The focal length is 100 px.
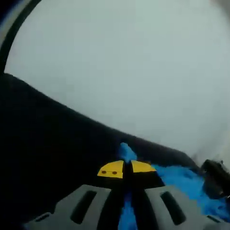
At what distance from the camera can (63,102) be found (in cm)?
34.7

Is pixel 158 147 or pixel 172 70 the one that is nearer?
pixel 172 70

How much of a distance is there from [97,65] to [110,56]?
0.174 ft

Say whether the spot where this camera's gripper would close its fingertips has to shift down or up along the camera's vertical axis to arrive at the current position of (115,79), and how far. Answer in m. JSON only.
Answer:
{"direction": "up", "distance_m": 0.170}

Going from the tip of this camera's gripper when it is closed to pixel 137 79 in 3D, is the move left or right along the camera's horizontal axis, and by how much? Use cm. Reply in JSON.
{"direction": "right", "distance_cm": 6.2}

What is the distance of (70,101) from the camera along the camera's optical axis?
34.8 centimetres

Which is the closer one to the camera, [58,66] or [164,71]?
[58,66]

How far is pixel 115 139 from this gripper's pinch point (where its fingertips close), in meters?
0.210

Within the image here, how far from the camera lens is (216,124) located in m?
0.494

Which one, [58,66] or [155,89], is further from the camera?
[155,89]

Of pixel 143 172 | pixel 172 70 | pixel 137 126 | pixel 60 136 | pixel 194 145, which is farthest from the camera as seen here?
pixel 194 145

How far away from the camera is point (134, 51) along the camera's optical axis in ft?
0.956

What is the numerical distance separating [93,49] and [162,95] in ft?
1.013

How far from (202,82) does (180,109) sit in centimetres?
19.9

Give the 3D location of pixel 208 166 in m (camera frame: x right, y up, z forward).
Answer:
(1.111, -0.650, 0.707)

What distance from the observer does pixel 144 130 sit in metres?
0.436

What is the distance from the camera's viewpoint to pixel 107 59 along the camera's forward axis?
11.75 inches

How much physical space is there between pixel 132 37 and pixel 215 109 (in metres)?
0.681

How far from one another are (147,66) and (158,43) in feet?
0.348

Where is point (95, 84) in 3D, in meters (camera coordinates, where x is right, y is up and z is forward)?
(-0.070, 0.103, 0.332)

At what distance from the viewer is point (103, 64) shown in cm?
30.4

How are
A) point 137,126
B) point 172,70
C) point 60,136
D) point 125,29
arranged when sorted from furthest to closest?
point 137,126, point 172,70, point 125,29, point 60,136

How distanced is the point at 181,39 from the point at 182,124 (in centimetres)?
42.5

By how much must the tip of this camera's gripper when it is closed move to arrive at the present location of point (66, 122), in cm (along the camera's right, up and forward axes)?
(-15.5, 3.1, 14.1)

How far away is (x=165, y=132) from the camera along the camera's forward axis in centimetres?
45.5

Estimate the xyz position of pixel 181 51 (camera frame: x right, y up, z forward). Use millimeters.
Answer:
(261, 267, 289)

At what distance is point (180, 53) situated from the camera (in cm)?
29.2
